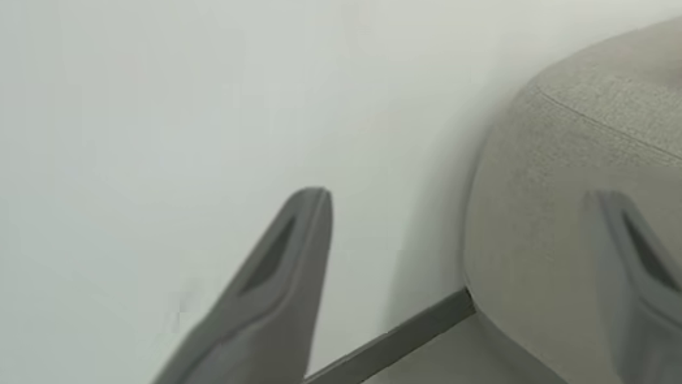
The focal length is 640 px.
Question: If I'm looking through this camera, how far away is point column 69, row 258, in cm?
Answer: 44.8 cm

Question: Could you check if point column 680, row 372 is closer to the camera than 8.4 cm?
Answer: yes

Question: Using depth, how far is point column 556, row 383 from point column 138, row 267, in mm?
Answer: 365 mm

